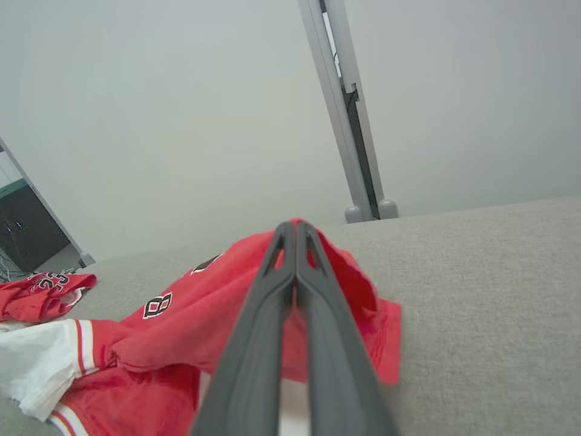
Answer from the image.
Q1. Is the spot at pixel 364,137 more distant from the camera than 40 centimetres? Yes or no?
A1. Yes

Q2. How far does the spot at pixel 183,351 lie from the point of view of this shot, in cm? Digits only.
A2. 17.8

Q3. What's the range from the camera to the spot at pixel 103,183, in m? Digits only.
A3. 0.896

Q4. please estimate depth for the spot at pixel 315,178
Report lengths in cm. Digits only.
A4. 69.0

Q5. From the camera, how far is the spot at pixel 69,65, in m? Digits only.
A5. 0.726

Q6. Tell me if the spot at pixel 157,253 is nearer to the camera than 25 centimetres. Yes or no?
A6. No

